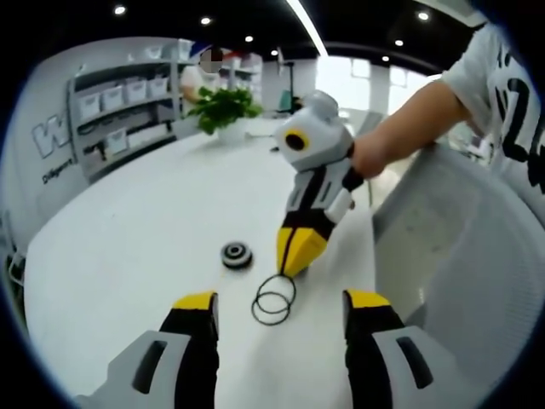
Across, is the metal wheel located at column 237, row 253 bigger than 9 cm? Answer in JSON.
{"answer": false}
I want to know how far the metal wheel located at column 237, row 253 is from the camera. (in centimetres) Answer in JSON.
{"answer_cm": 22.8}
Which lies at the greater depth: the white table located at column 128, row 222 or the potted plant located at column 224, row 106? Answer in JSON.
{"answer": "potted plant"}
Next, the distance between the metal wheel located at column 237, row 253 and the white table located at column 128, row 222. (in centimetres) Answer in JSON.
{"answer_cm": 30.6}
